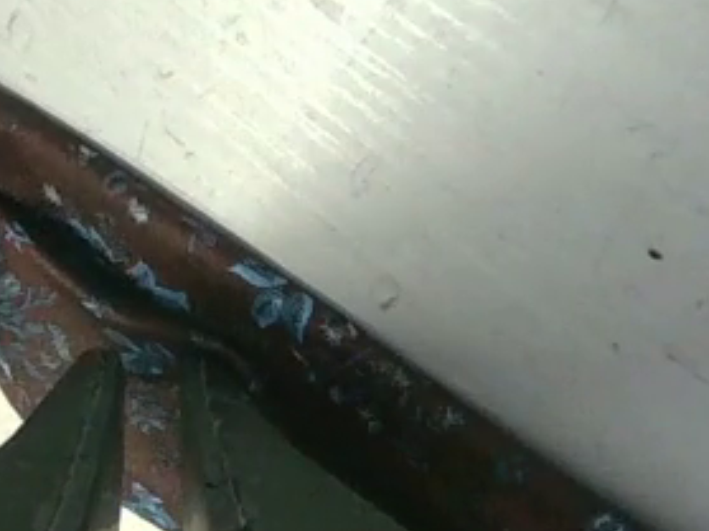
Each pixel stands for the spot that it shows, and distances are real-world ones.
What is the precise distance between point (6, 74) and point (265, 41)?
1.87 inches

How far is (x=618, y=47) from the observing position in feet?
0.274

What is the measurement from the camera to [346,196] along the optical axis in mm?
112

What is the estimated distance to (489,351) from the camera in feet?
0.375

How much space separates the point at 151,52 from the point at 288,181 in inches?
0.79

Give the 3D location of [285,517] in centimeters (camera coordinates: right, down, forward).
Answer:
(-0.6, 2.0, 8.9)

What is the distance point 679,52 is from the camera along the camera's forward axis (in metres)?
0.081

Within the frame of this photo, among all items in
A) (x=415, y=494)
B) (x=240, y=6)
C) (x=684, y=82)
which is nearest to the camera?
(x=684, y=82)

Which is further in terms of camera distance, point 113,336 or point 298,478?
point 113,336

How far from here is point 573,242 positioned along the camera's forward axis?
0.099 metres

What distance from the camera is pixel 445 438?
12.1cm

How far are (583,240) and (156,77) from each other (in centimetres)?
4.9

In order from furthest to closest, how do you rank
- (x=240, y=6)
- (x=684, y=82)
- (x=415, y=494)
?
(x=415, y=494) > (x=240, y=6) > (x=684, y=82)

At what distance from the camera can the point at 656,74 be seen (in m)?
0.083

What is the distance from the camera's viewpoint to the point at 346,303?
0.124 metres

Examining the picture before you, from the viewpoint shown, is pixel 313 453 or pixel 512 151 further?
pixel 313 453

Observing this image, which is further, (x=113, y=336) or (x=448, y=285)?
(x=113, y=336)

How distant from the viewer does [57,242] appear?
0.467 feet

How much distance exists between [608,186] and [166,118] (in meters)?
0.051

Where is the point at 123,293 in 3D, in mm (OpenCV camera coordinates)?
(-30, 4, 139)

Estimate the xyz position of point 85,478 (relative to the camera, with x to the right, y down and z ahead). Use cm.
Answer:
(-2.4, 1.9, 9.7)

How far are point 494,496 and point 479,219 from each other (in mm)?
34

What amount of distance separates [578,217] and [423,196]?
0.051ft
